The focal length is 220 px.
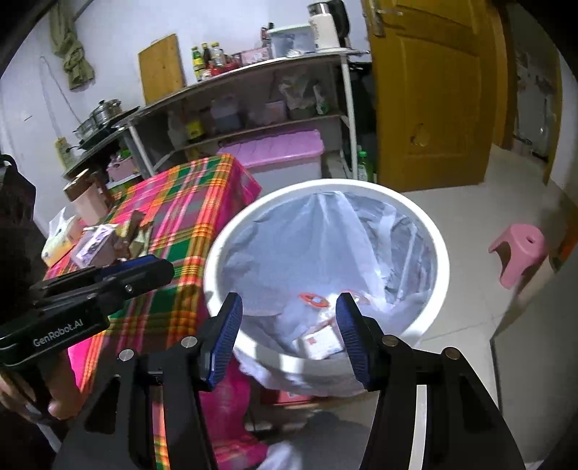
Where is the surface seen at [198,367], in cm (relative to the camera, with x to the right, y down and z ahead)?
(-3.2, 4.4, 6.6)

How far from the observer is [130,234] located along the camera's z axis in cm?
28.0

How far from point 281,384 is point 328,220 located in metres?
0.22

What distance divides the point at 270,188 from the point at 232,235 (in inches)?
29.45

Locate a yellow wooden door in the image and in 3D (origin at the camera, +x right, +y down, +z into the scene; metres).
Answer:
[434, 90], at (0.667, -0.692, 0.662)

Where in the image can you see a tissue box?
(58,246)

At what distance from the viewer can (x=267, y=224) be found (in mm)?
294

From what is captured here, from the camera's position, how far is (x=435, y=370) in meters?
0.06

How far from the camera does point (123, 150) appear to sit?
2.811 ft

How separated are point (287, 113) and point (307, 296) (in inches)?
41.18

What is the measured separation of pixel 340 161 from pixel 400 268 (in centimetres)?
124.7

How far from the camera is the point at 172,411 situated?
0.04 metres

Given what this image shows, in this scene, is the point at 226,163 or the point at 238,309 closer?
the point at 238,309

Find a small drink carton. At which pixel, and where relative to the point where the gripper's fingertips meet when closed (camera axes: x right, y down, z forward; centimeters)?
(322,342), offset (3.8, 7.3, 10.0)

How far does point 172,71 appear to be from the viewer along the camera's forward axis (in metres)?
0.88

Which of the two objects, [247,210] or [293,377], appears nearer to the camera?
[293,377]

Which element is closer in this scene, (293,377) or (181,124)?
(293,377)

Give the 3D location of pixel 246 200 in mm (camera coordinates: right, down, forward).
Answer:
(-87, -91, 465)

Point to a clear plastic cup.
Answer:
[313, 299]

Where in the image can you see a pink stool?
(520, 250)

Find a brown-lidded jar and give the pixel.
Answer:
(87, 195)

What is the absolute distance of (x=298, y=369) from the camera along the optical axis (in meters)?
0.13

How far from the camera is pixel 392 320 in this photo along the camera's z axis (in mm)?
239
